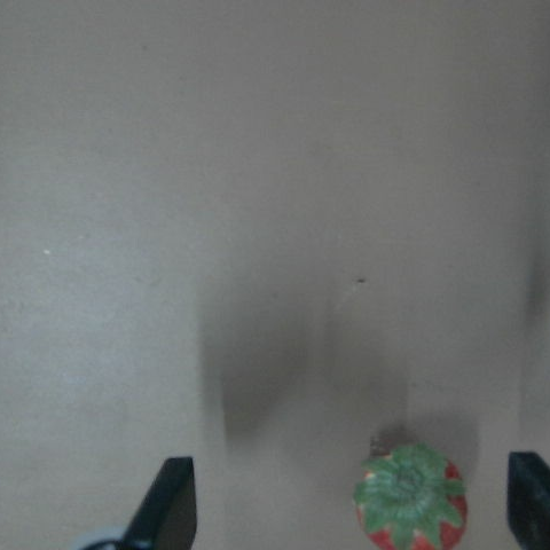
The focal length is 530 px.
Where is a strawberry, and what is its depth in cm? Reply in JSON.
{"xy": [409, 497], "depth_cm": 14.9}
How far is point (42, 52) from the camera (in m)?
0.138
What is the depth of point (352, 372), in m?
0.162
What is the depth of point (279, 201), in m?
0.149
